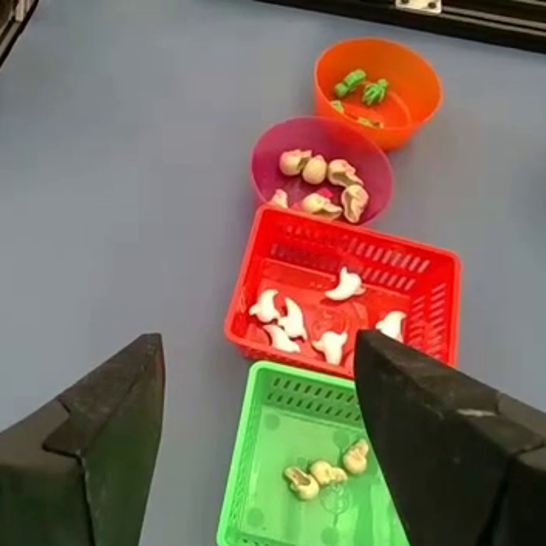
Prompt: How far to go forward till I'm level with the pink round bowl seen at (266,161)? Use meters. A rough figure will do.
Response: 0.35 m.

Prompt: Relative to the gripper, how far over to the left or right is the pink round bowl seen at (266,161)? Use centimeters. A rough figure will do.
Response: 4 cm to the right.

